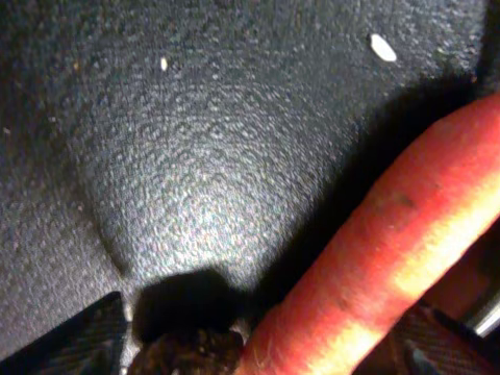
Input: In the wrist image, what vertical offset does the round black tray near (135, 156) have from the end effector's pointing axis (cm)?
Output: Up 4.6 centimetres.
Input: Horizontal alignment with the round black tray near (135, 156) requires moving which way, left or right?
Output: Left.
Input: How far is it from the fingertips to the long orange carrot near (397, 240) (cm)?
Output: 4.5 centimetres.
